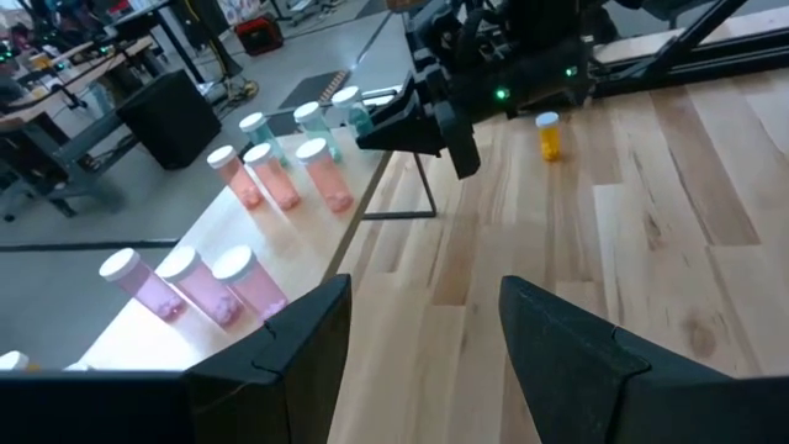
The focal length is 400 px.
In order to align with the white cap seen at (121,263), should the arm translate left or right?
left

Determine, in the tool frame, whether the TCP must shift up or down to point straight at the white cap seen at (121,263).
down

